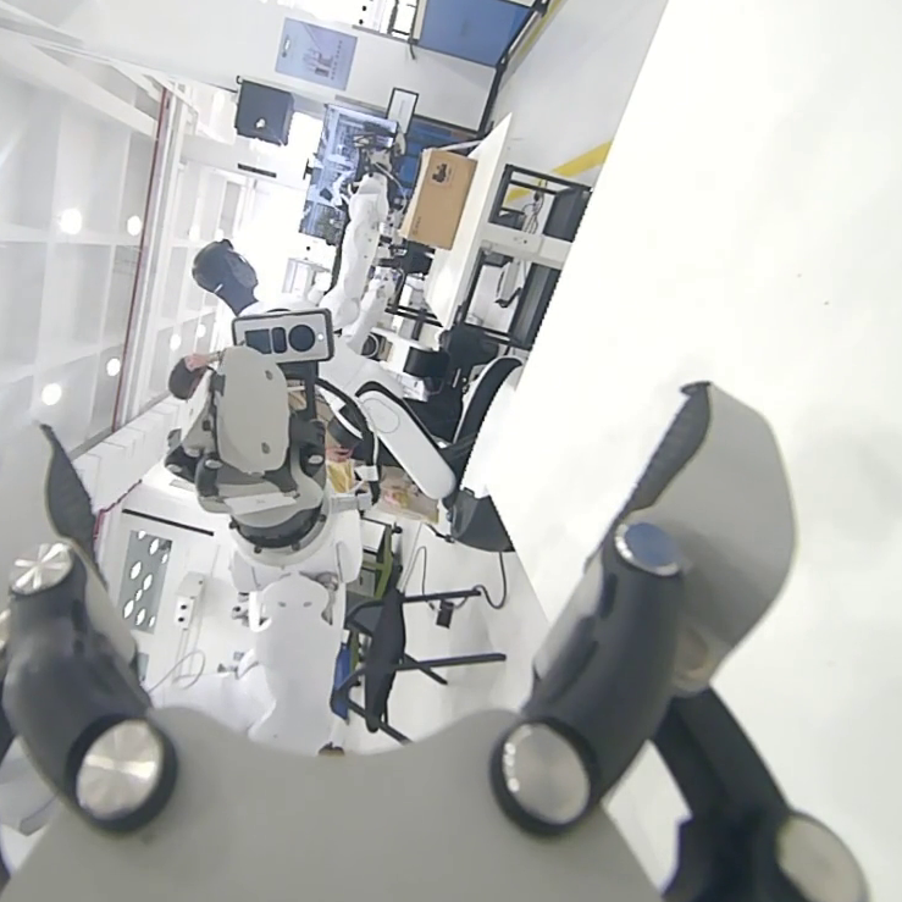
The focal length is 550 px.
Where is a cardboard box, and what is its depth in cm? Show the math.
Location: (444, 181)
Edge pixels: (429, 245), (450, 152)
Apparent size = sqrt((450 - 429)^2 + (245 - 152)^2) = 95 px
Real size: about 29.9 cm
Distance = focal length * real size / apparent size = 550 * 29.9 / 95 = 173.1 cm
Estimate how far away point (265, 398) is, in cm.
25.3
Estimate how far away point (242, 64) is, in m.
3.99
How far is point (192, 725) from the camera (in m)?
0.06
